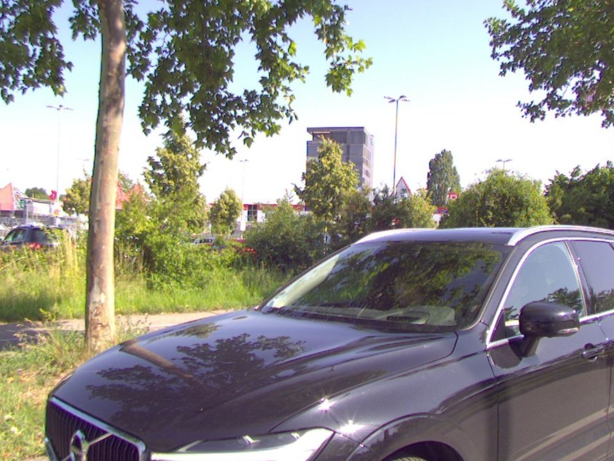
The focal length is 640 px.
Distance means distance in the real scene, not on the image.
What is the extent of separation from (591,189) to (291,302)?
25.1 m

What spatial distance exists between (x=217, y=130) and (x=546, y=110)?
11014mm

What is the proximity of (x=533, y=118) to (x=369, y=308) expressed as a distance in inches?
550

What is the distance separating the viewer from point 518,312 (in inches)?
151

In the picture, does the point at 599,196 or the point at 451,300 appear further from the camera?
the point at 599,196

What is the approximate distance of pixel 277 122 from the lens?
351 inches

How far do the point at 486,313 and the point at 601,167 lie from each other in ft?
98.3

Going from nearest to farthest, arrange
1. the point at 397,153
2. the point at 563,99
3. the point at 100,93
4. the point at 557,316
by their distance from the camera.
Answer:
the point at 557,316 < the point at 100,93 < the point at 563,99 < the point at 397,153

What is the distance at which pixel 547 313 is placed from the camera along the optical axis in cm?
376

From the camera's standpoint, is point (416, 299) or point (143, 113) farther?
point (143, 113)

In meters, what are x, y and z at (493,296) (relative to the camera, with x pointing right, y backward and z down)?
(0.89, -3.08, 0.31)

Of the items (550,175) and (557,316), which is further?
(550,175)

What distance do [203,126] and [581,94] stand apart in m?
11.9

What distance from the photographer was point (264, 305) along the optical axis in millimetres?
4029

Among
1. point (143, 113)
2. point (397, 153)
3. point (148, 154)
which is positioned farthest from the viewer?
point (397, 153)

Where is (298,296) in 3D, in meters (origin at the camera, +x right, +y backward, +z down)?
(-0.06, -4.11, 0.41)

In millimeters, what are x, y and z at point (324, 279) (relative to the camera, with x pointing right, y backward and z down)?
(111, -4211, 314)

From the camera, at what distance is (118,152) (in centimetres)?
607

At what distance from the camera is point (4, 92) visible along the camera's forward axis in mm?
8925

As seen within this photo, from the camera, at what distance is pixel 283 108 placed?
26.7ft

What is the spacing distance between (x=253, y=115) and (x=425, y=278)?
191 inches

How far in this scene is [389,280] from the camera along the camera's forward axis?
4572mm

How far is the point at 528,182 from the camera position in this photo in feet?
74.5
